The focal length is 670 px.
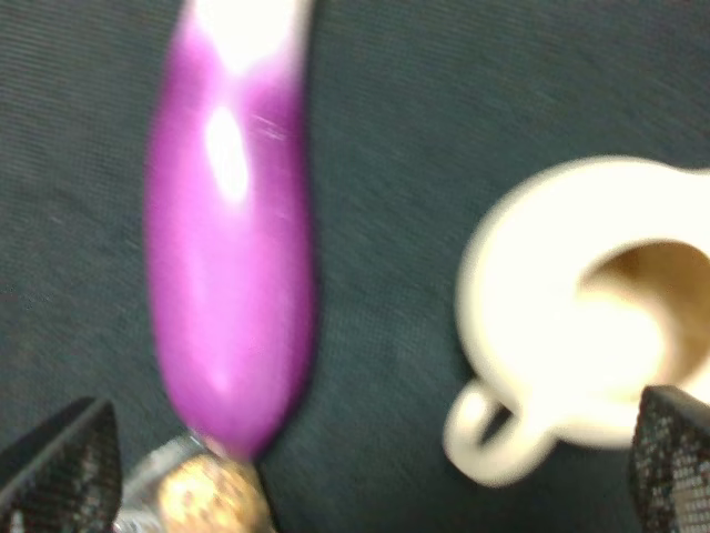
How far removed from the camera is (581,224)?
17.0cm

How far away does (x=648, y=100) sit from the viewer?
0.222m

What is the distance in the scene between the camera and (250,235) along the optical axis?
0.617 feet

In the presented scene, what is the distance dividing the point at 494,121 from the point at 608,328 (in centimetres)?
8.0

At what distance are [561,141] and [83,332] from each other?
173 millimetres

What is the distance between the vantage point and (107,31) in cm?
21.3

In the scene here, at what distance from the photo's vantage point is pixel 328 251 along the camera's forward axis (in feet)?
0.739

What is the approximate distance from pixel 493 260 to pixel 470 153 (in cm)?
5.2

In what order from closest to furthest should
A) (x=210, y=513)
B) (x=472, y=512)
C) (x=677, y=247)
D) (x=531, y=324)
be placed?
(x=531, y=324) → (x=677, y=247) → (x=210, y=513) → (x=472, y=512)

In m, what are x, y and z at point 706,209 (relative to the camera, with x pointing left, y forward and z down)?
(-0.087, 0.167, -0.015)

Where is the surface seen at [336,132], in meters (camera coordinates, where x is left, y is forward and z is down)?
(0.005, 0.219, -0.045)

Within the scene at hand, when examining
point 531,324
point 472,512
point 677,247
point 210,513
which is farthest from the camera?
point 472,512

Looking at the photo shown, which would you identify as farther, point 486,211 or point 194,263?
point 486,211

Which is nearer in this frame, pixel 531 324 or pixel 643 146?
pixel 531 324

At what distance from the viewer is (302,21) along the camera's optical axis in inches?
8.11

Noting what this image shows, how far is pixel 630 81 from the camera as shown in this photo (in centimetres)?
22.1

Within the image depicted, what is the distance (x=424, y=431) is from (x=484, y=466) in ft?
0.142

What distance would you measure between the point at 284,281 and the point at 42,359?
9.6cm

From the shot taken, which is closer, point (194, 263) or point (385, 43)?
point (194, 263)

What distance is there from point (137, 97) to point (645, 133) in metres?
0.167

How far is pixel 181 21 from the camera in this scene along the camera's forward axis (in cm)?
21.3

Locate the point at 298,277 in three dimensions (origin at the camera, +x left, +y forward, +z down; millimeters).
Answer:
(16, 198, 2)

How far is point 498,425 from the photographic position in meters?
0.238
